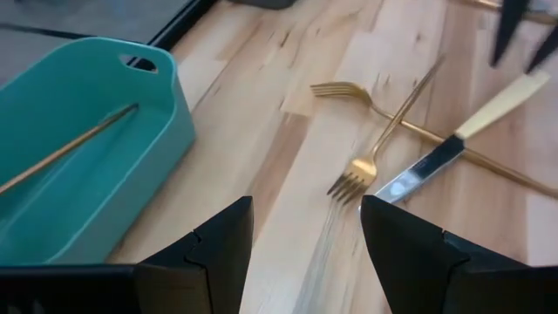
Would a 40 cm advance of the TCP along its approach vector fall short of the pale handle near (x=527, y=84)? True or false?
false
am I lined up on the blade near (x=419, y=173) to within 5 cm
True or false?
false
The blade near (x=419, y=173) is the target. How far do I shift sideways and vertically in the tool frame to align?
3.7 in to the right; 1.1 in down
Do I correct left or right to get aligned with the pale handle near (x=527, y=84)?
right
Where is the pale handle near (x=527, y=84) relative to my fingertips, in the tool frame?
8.5 in to the right; 1.3 in up; 6.7 in forward
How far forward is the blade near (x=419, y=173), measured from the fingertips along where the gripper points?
4.0 in
